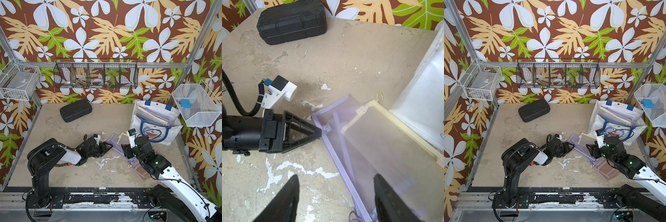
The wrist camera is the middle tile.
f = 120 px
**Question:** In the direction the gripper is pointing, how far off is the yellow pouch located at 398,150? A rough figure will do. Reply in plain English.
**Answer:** Something like 14 cm.

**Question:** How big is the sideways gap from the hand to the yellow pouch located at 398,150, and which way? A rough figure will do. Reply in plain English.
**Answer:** From here, 13 cm right.

